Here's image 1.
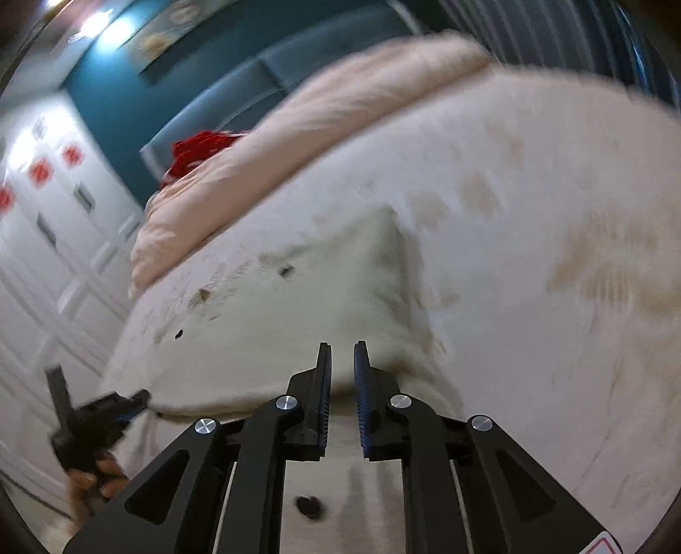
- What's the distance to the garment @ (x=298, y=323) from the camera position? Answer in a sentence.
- Measured from the camera, the garment @ (x=298, y=323) is 8.8 inches away.
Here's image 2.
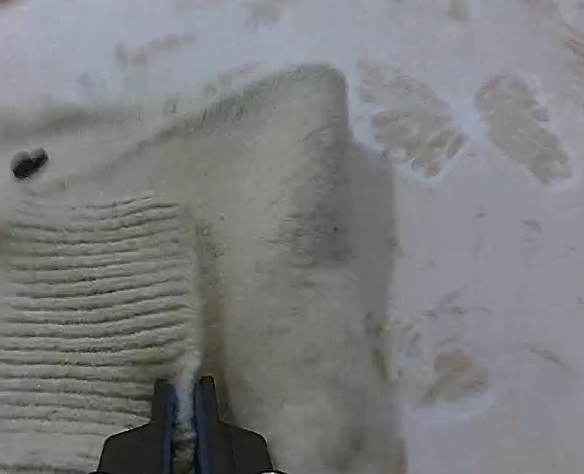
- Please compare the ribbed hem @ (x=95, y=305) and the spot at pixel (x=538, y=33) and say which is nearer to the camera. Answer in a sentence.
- Out of the ribbed hem @ (x=95, y=305) and the spot at pixel (x=538, y=33), closest to the camera is the ribbed hem @ (x=95, y=305).
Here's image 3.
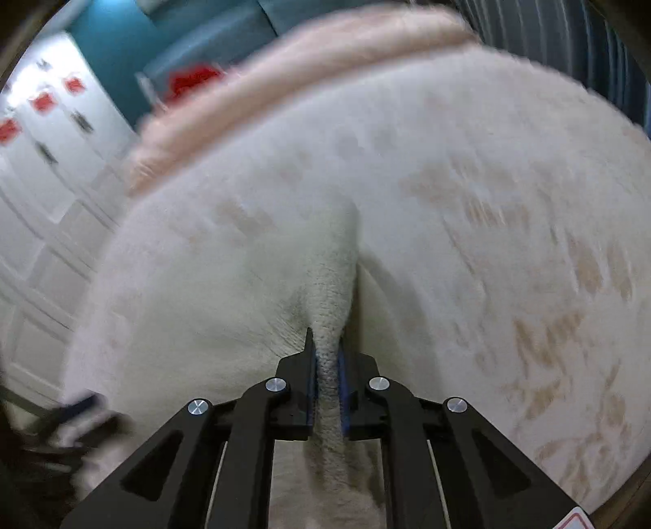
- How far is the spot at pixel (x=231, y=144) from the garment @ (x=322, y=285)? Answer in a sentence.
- The direct distance between the spot at pixel (x=231, y=144) and the garment @ (x=322, y=285) works out to 26.7 inches.
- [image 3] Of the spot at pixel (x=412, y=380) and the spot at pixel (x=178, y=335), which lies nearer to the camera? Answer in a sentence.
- From the camera's viewpoint, the closer of the spot at pixel (x=412, y=380) and the spot at pixel (x=178, y=335) is the spot at pixel (x=412, y=380).
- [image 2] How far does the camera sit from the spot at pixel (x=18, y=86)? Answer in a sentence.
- The camera sees the spot at pixel (x=18, y=86) at a depth of 10.3 inches.
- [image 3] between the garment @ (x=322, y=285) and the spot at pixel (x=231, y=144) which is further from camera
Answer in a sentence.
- Comparing the garment @ (x=322, y=285) with the spot at pixel (x=231, y=144), the object at greater depth is the spot at pixel (x=231, y=144).
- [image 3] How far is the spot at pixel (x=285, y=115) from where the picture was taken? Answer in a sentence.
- From the lens, the spot at pixel (x=285, y=115) is about 24.0 inches away.
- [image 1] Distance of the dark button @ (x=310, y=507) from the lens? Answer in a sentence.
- Along the camera's viewing axis, the dark button @ (x=310, y=507) is 4.6 inches out.
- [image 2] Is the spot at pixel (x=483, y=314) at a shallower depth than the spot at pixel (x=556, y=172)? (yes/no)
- yes
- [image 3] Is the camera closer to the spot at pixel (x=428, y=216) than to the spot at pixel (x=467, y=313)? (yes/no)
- no
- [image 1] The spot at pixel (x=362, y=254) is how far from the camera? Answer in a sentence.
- The camera sees the spot at pixel (x=362, y=254) at a depth of 9.1 inches.
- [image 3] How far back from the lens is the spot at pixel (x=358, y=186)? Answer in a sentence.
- In camera coordinates, the spot at pixel (x=358, y=186) has a depth of 11.6 inches.
